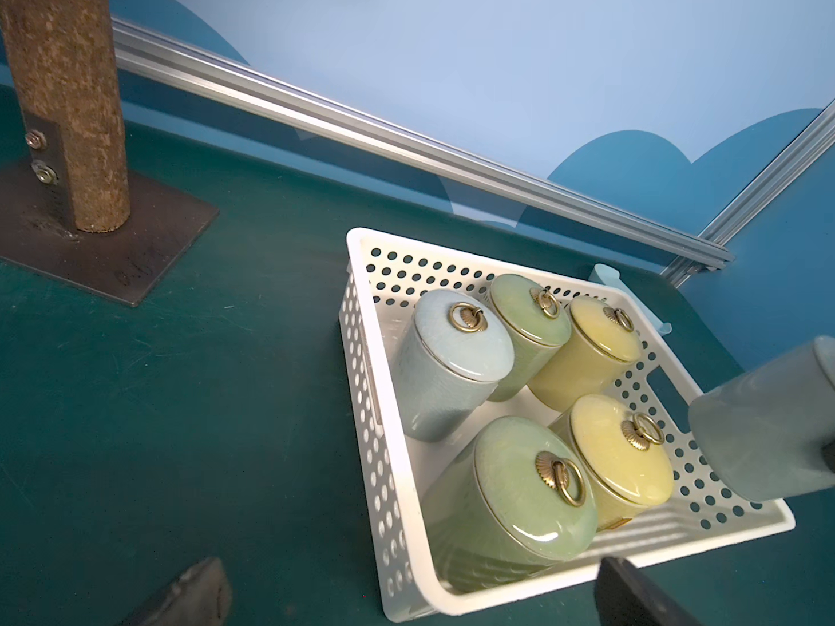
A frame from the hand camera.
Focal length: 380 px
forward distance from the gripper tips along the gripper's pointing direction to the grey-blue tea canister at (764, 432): 12.8 cm
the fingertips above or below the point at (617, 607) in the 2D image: above
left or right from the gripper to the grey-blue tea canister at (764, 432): right
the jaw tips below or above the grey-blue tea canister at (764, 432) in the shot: below
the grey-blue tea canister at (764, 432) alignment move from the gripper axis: 21.8 cm right and 6.4 cm down
